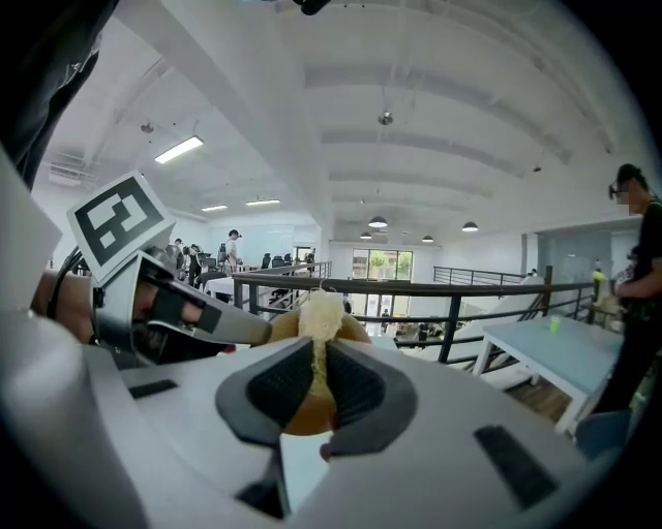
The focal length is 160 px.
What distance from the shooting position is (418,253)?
5991 mm

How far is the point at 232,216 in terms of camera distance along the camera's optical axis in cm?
516.9

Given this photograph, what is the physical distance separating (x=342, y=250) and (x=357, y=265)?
85.9 cm

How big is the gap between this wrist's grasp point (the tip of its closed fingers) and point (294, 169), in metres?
2.102

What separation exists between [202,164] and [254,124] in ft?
12.245

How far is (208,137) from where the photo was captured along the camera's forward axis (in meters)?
2.246

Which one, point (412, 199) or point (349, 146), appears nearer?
point (349, 146)

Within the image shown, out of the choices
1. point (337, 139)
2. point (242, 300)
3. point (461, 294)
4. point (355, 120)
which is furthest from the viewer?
point (337, 139)

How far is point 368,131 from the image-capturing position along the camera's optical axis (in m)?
2.540

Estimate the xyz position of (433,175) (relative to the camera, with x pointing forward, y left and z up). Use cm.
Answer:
(355.8, -317.2, 254.5)

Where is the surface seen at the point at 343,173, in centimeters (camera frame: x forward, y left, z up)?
(412.3, -61.1, 263.4)

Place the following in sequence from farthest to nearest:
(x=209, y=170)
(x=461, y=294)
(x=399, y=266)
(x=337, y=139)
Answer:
(x=399, y=266) > (x=209, y=170) > (x=337, y=139) > (x=461, y=294)

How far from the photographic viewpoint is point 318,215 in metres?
3.633

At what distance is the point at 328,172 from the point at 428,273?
220.05 inches

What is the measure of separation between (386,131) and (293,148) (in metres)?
2.220

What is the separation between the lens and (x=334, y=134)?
2.723m

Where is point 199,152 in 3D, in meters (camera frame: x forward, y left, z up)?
(2.586, 2.865, 2.598)

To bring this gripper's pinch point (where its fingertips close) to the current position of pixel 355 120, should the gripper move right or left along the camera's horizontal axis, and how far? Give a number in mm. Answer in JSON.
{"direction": "right", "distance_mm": 611}

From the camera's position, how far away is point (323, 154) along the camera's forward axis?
339.8 centimetres

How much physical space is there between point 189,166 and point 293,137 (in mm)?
3650

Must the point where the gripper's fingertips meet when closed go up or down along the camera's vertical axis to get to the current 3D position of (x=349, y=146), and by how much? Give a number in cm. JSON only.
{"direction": "up", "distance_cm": 270.2}

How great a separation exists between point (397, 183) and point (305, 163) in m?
3.295

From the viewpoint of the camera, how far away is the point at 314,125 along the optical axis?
2.427 meters

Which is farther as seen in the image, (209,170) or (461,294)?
(209,170)

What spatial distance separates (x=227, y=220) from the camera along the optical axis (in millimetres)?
5160

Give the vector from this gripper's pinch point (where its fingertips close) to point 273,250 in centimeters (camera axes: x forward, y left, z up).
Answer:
(504.8, 165.8, 51.2)

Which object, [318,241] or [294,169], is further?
[318,241]
